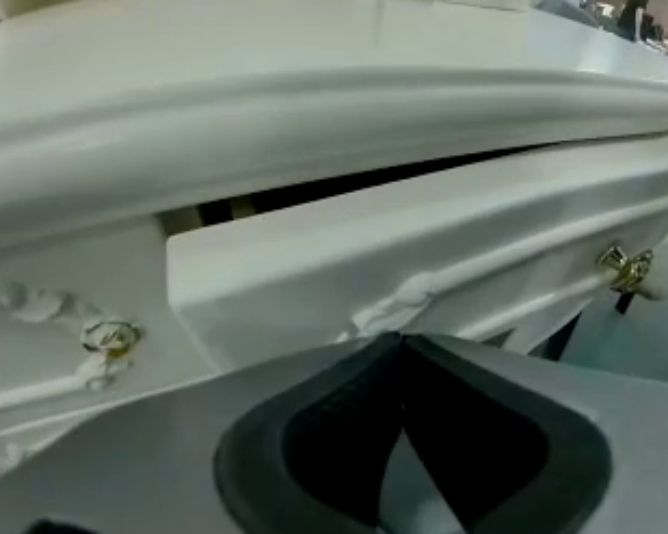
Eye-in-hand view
Depth check: is the spot at pixel [279, 100] in front of the spot at pixel [442, 145] from the camera's point of view? yes
Is the spot at pixel [515, 89] or the spot at pixel [619, 143] the nearer one? the spot at pixel [515, 89]
Depth reading at the spot at pixel [165, 288]? about 0.122 meters
